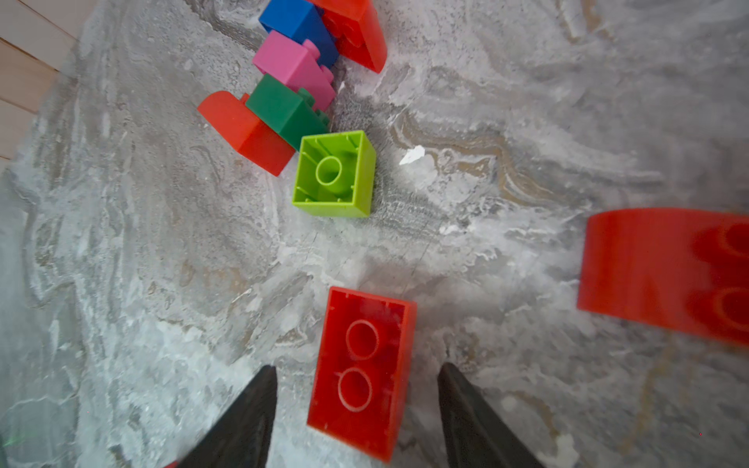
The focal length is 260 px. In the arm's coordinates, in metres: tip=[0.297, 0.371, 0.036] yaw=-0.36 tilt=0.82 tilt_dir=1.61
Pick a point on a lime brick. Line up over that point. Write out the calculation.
Lime brick: pixel (334, 174)
Spot straight below the gripper: (361, 380)
Error right in the picture ≈ -0.015 m
Error up in the picture ≈ 0.081 m
Picture right, in the arm's axes = (cos(yaw), sin(yaw)) = (cos(-0.36), sin(-0.36)) = (0.936, -0.352)
Picture up, in the arm's axes = (-sin(yaw), cos(yaw)) = (0.352, 0.936)
Move = error right × picture right + error up × picture up = -0.015 × (0.936, -0.352) + 0.081 × (0.352, 0.936) = (0.014, 0.081) m
New position = tip + move = (0.297, 0.371) + (0.014, 0.081) = (0.311, 0.452) m
Length of the move = √(0.014² + 0.081²) = 0.082 m
Already lined up (within 0.02 m)? 0.082 ≥ 0.02, so no
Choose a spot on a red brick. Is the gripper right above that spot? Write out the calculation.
Red brick: pixel (362, 372)
Spot straight below the gripper: (361, 380)
Error right in the picture ≈ 0.001 m
Error up in the picture ≈ 0.004 m
Picture right, in the arm's axes = (cos(yaw), sin(yaw)) = (cos(-0.36), sin(-0.36)) = (0.936, -0.352)
Picture up, in the arm's axes = (-sin(yaw), cos(yaw)) = (0.352, 0.936)
Move = error right × picture right + error up × picture up = 0.001 × (0.936, -0.352) + 0.004 × (0.352, 0.936) = (0.002, 0.003) m
New position = tip + move = (0.297, 0.371) + (0.002, 0.003) = (0.299, 0.374) m
Length of the move = √(0.002² + 0.003²) = 0.004 m
Lined up (within 0.02 m)? 0.004 < 0.02, so yes
